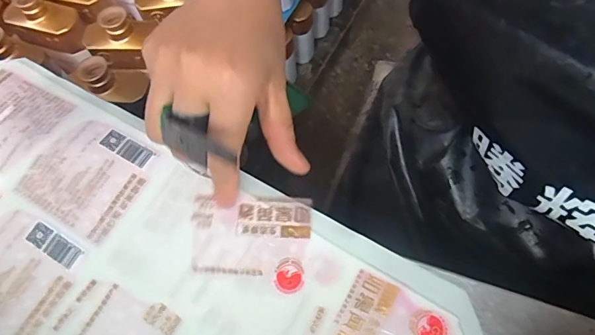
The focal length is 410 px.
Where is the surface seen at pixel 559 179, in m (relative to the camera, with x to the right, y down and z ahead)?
(0.135, 0.006, 0.213)

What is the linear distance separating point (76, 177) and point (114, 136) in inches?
1.40

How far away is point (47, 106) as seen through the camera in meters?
0.29

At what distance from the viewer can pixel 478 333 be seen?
0.730 feet

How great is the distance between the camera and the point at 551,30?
16.9 cm

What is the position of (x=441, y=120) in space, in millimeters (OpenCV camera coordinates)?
(113, -37, 321)

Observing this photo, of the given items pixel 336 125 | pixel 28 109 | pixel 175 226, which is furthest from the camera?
pixel 336 125

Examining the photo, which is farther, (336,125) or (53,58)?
(336,125)

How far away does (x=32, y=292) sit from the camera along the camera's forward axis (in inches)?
9.66

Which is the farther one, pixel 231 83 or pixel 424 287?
pixel 424 287

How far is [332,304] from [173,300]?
92 mm

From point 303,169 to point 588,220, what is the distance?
0.15 m

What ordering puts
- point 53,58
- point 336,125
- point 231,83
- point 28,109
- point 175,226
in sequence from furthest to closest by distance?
point 336,125
point 53,58
point 28,109
point 175,226
point 231,83

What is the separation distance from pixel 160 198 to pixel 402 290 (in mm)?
157

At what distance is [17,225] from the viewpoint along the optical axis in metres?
0.26

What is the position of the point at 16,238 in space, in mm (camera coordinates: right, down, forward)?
(-175, 44, 257)

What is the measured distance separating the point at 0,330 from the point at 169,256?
104 millimetres

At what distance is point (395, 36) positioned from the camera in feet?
3.57

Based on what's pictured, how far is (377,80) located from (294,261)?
40.7 cm

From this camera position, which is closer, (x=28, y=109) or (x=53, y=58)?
(x=28, y=109)

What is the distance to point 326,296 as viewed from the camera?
235 mm

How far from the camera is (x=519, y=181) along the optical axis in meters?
0.23

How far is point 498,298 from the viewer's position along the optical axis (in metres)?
0.23
